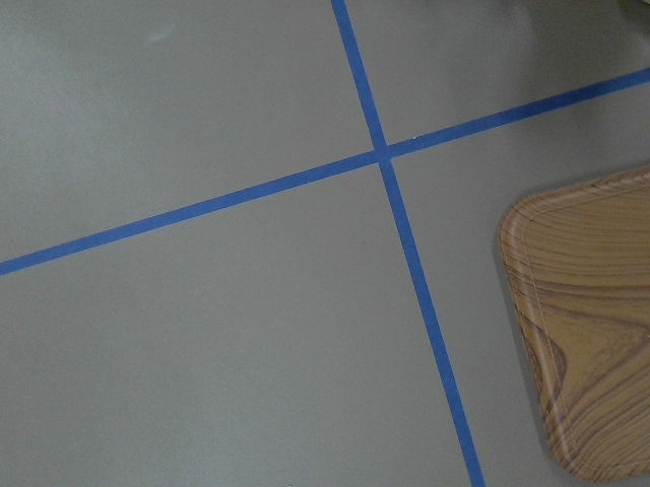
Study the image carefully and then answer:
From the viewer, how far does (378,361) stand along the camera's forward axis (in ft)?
1.198

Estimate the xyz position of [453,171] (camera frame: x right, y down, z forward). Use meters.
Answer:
(0.098, -0.056, 0.358)

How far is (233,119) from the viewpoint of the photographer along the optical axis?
0.369 m

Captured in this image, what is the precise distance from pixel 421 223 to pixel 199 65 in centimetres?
21.3

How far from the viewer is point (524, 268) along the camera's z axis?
13.43 inches

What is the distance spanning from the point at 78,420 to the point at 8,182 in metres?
0.203

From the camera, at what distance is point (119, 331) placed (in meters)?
0.379

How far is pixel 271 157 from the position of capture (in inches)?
14.47

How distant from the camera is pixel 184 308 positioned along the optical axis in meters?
0.375

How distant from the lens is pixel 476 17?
355 mm

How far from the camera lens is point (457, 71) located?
0.357 m

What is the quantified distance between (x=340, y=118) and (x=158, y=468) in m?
0.314

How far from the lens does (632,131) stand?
34.8cm

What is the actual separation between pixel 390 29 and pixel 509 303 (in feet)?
0.746

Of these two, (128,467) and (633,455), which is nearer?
(633,455)

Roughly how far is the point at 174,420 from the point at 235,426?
1.96 inches

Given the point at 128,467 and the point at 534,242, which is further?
the point at 128,467

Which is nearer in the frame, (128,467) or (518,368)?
(518,368)

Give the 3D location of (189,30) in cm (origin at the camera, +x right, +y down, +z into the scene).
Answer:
(-10.7, -16.9, 37.0)

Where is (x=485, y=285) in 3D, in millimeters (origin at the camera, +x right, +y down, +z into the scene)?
(122, 30, 358)

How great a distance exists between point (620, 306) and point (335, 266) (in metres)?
0.207
